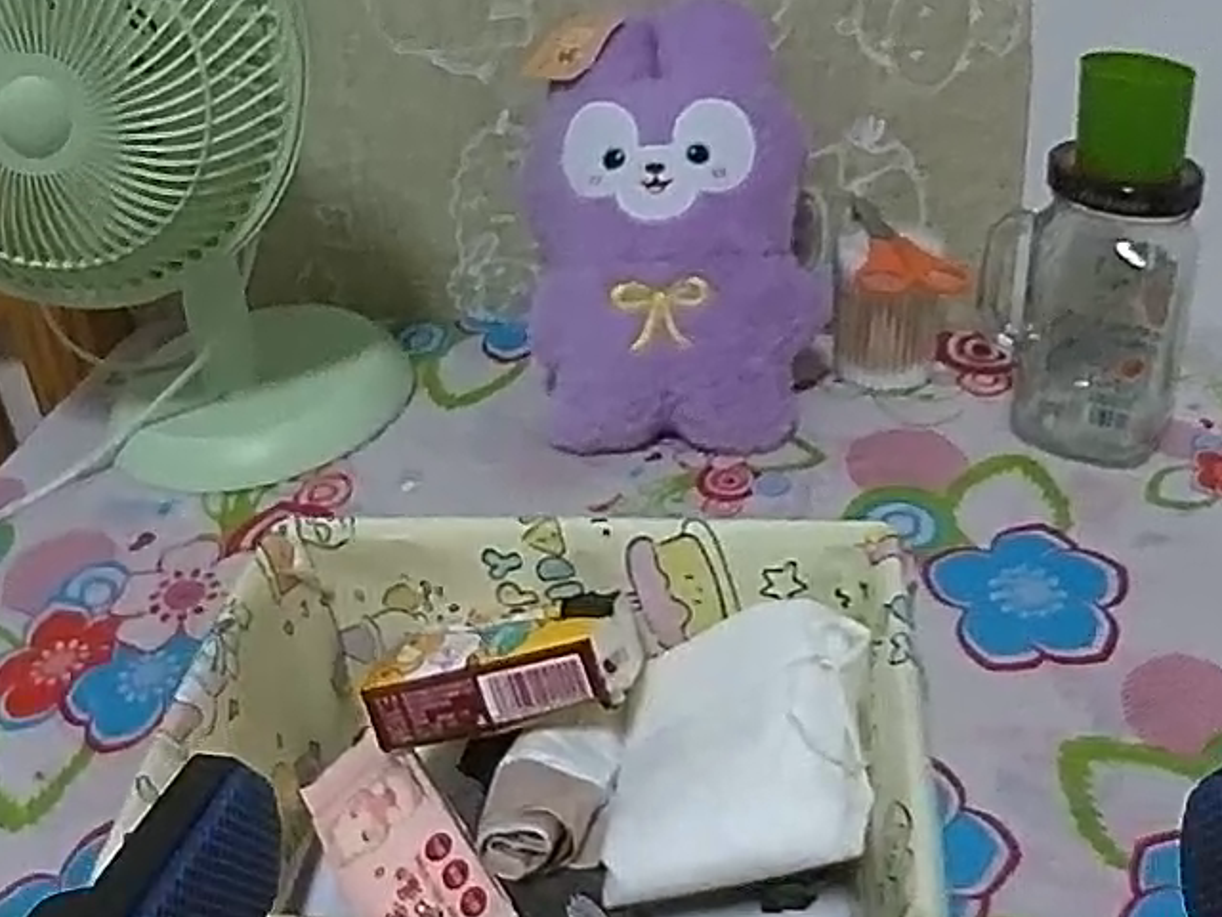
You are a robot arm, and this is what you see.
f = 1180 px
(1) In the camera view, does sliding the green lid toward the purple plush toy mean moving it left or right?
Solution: left
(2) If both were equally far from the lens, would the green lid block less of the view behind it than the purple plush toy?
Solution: yes
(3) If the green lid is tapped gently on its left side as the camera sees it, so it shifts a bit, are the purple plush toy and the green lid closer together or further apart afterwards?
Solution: further apart
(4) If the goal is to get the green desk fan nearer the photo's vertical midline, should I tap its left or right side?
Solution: left
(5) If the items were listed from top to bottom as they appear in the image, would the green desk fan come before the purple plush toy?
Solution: yes
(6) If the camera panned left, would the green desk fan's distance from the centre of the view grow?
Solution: no
